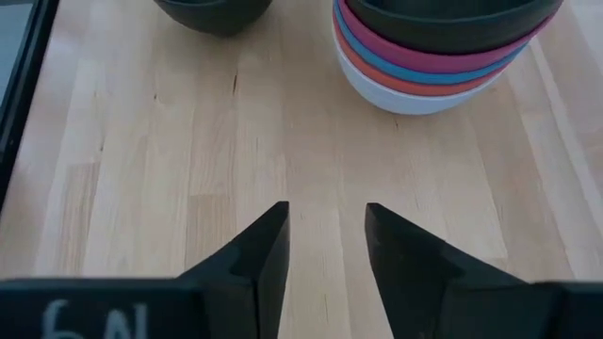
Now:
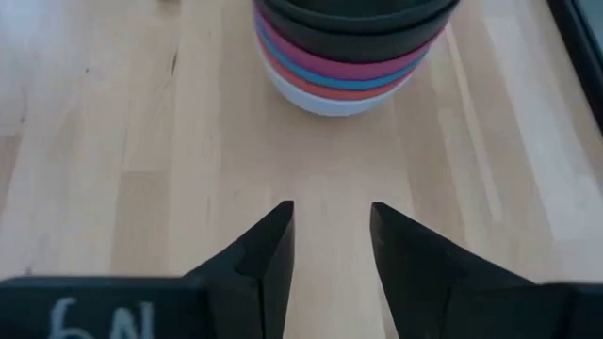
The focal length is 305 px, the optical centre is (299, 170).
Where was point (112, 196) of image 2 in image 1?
[181, 219]
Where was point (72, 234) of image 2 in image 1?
[146, 257]
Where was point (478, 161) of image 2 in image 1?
[575, 168]
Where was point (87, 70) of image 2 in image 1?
[154, 97]
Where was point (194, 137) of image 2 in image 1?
[257, 156]
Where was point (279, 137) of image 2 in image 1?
[343, 152]
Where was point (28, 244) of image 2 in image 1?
[109, 267]
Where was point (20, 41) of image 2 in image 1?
[97, 76]
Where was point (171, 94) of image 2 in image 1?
[232, 115]
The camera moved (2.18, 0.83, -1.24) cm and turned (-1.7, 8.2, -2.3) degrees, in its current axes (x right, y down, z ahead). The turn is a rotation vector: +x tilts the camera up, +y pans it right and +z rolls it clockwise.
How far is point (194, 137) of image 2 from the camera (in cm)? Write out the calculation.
Match in image 1: (257, 156)
Lens distortion: small
Corrected for the turn = (257, 156) rotated by (1.7, -8.2, 2.3) degrees = (212, 144)
Disparity in x = 212 - 194 = 18 px
Pixels from centre = 212 - 299 = -87 px
Depth = (focal length · move right - pixels from centre · move ahead) / disparity = (305 · 2.18 - (-87) · (-1.24)) / 18 = (664.9 - 107.88) / 18 = 557.02 / 18 = 30.9 cm
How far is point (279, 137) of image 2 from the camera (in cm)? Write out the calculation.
Match in image 1: (343, 152)
Lens distortion: small
Corrected for the turn = (343, 152) rotated by (1.7, -8.2, 2.3) degrees = (300, 144)
Disparity in x = 300 - 279 = 21 px
Pixels from centre = 300 - 299 = 1 px
Depth = (focal length · move right - pixels from centre · move ahead) / disparity = (305 · 2.18 - 1 · (-1.24)) / 21 = (664.9 - (-1.24)) / 21 = 666.14 / 21 = 31.7 cm
